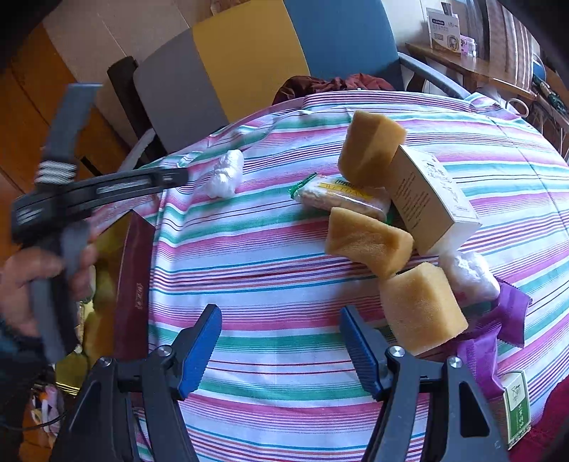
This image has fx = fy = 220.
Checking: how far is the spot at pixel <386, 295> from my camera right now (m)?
0.126 metres
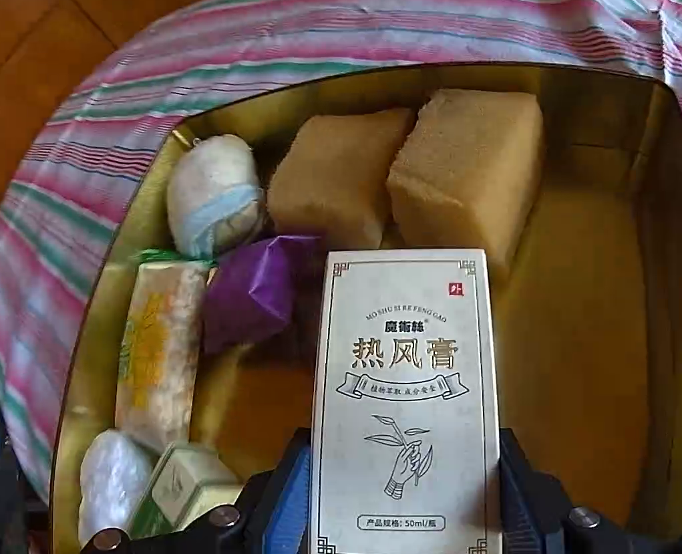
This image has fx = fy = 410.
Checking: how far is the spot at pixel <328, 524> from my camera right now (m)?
0.094 metres
